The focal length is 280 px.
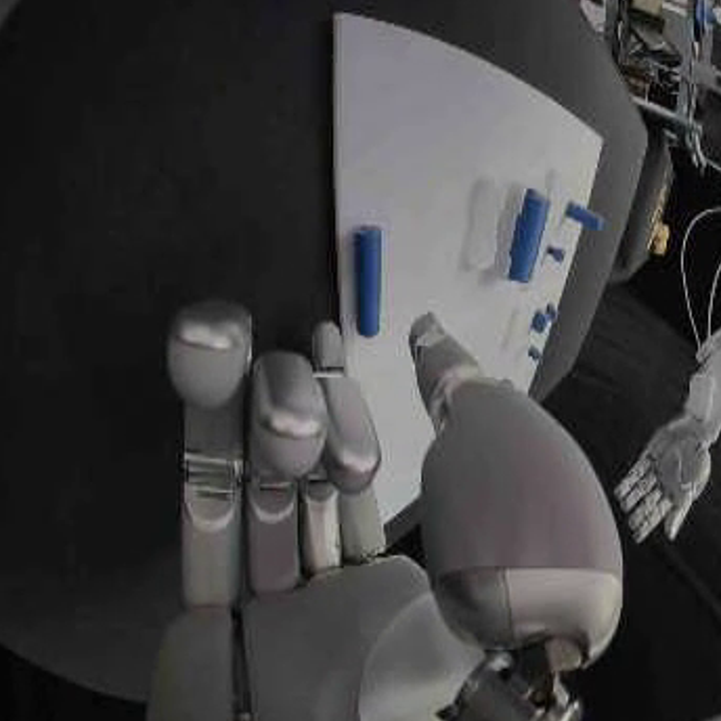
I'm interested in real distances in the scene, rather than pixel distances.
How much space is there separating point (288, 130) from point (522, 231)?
0.575 feet

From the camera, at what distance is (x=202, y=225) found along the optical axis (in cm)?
10.8

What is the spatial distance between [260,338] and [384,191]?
0.090 meters

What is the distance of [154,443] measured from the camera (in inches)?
5.27

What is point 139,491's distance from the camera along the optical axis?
0.454 ft

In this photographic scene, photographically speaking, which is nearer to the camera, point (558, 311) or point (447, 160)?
point (447, 160)

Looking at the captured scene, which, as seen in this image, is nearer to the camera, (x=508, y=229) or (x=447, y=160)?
(x=447, y=160)

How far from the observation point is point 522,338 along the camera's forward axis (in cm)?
33.5

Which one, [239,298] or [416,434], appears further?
[416,434]

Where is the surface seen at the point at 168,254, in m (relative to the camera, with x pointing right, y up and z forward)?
(-0.083, 0.038, 0.105)

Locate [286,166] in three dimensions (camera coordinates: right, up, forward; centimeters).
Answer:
(-3.4, 7.0, 11.6)

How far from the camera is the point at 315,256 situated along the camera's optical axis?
0.474 feet

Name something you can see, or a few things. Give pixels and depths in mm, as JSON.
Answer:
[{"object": "peg", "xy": [369, 281], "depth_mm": 141}, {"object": "board", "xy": [437, 107], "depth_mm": 132}]

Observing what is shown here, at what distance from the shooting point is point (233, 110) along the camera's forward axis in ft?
0.306

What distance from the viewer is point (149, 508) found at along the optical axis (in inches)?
5.75

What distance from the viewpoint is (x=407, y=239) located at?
16.4 centimetres

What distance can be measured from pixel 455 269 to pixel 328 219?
0.347ft

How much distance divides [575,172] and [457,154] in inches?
8.33
